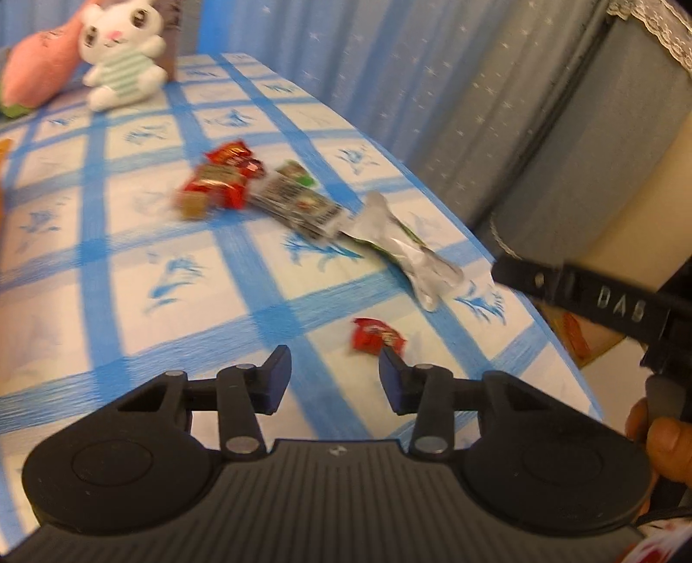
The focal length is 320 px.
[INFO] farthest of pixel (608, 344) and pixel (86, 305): Pixel (608, 344).
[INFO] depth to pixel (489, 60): 30.6 in.
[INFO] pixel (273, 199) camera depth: 10.2 in.
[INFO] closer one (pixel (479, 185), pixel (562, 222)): Pixel (562, 222).
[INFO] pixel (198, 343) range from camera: 7.3 in.
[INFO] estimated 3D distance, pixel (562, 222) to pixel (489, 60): 23.4 in.
